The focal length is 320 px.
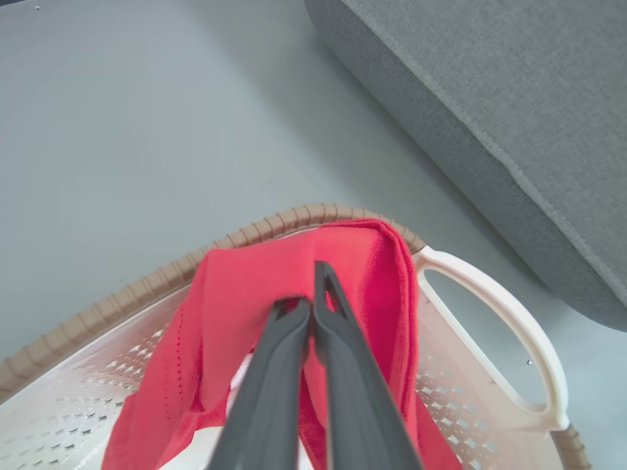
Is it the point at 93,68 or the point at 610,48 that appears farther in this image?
the point at 93,68

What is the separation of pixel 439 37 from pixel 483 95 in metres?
0.059

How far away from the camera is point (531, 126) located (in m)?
0.247

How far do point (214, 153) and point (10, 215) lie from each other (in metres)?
0.198

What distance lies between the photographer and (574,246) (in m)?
0.275

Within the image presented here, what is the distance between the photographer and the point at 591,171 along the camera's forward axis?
235 mm

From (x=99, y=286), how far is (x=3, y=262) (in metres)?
0.102

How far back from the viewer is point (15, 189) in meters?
0.298

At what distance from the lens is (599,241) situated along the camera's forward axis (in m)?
0.258

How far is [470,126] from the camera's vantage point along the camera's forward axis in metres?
0.278

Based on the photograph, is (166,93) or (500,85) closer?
(500,85)

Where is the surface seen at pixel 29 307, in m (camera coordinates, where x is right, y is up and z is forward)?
(-0.246, -0.062, 0.265)

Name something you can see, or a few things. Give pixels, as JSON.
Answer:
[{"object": "clothing", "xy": [239, 307]}]

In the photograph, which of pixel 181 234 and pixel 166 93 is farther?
pixel 166 93

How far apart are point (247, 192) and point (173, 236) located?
76 millimetres

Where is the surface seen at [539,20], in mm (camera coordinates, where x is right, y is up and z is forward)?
(154, 147, 211)

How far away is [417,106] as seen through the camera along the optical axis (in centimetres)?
30.5

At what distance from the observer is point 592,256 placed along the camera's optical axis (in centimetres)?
26.8
